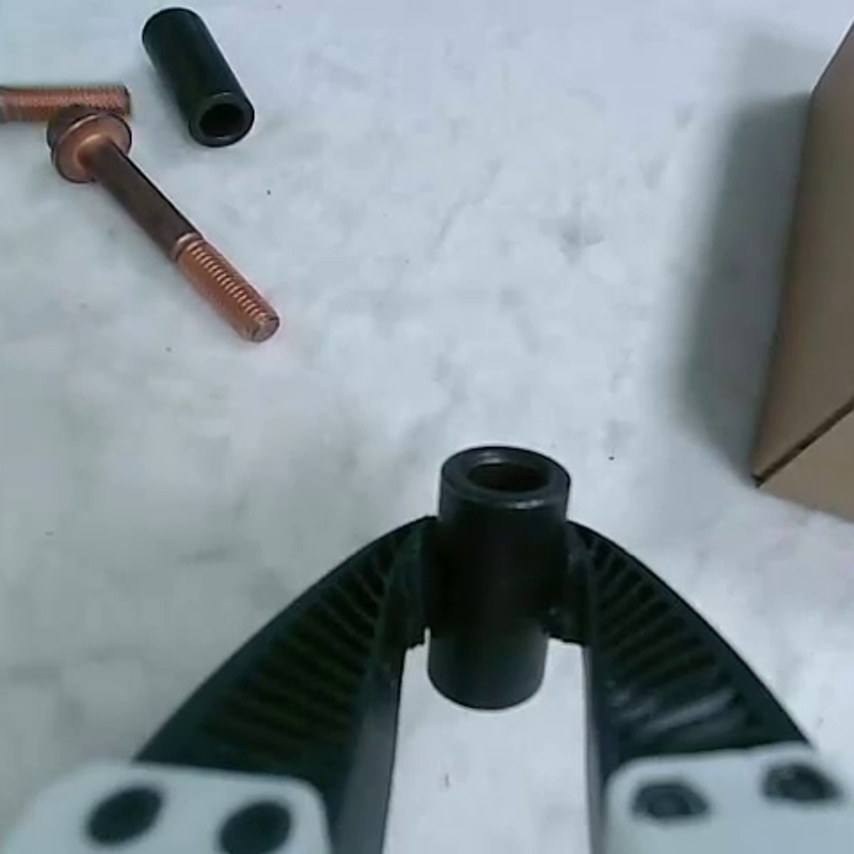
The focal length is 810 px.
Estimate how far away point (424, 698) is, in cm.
16.4
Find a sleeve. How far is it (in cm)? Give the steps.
Location: (502, 614)
Edges: (493, 446), (508, 707)
Apparent size = √((508 − 493)² + (707 − 446)²) = 261 px
Real size ≈ 4.2 cm
Distance = focal length × real size ÷ apparent size = 810 × 4.2 ÷ 261 = 13.0 cm
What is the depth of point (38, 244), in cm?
20.3
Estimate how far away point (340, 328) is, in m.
0.201
